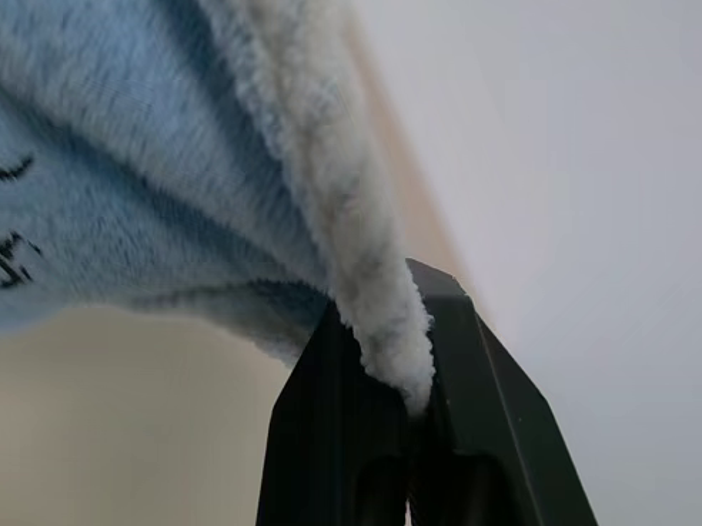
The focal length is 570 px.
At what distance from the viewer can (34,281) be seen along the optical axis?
0.094 meters

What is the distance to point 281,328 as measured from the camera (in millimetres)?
90

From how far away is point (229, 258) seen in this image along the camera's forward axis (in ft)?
0.275

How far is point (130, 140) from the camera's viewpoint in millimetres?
74

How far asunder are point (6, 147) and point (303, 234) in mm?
47

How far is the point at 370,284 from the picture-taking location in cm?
6.6

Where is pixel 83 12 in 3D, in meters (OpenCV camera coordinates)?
(-0.033, -0.031, 0.066)

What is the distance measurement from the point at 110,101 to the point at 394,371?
5.0 cm

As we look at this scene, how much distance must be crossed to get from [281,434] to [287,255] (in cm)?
2.2

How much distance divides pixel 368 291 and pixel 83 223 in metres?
0.048

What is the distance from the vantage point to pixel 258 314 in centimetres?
9.0

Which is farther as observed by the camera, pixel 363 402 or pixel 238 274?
pixel 238 274

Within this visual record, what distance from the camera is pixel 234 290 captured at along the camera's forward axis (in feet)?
0.294

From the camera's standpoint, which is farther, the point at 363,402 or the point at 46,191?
the point at 46,191

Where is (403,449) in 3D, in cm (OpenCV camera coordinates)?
(0.6, 2.0, 6.1)

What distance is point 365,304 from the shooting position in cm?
6.6

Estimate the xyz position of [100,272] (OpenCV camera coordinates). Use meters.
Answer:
(-0.041, 0.002, 0.090)

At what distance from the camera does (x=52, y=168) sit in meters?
0.081

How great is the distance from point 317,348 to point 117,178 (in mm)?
40
